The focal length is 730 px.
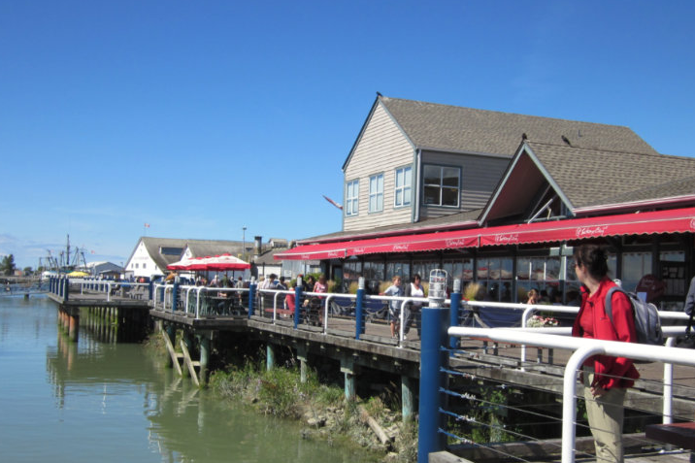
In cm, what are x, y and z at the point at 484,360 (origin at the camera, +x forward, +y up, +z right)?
(1073, -190, 202)

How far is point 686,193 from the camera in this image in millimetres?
12588

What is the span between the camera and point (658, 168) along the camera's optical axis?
1773 centimetres

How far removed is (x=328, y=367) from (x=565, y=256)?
627cm

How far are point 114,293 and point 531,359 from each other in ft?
118

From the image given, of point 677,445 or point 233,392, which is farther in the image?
point 233,392

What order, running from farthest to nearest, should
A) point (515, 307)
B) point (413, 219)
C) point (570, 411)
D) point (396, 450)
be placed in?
point (413, 219), point (396, 450), point (515, 307), point (570, 411)

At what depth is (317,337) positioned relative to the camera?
1559 centimetres

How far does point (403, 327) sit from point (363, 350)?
49.0 inches

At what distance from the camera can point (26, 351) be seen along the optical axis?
99.4ft

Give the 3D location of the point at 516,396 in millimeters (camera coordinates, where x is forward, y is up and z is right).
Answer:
(10616, -2406, 2469)

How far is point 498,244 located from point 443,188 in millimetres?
8854

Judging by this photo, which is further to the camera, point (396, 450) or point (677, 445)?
point (396, 450)

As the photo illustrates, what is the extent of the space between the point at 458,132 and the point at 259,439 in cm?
1438

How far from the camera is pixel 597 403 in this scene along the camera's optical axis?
4044 millimetres

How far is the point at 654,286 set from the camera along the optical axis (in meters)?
12.7

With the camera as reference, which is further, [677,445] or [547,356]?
[547,356]

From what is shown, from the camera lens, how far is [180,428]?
16.0m

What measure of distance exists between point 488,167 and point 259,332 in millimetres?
9611

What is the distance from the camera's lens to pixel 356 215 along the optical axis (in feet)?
90.6

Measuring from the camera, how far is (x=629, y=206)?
13.6 meters

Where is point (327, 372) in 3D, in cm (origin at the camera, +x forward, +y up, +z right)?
(1768, -342, -48)

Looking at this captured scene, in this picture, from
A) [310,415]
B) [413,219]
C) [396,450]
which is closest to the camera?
[396,450]
